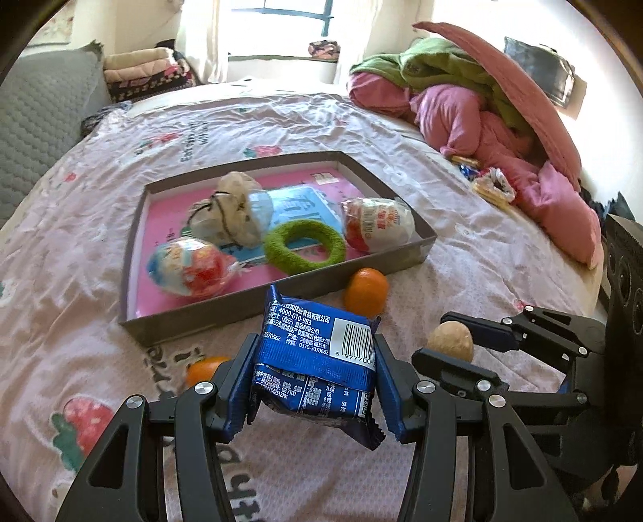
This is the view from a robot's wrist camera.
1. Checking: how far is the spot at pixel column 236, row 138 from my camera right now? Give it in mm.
Approximately 440 mm.
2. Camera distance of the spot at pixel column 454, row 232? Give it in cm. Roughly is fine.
Approximately 31 cm.
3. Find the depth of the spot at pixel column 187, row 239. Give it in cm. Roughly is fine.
Approximately 17 cm.
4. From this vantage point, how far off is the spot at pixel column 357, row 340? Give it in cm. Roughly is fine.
Approximately 11 cm.
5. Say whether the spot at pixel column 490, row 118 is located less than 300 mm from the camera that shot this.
No.
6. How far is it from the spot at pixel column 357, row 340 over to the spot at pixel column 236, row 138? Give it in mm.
Approximately 495 mm.
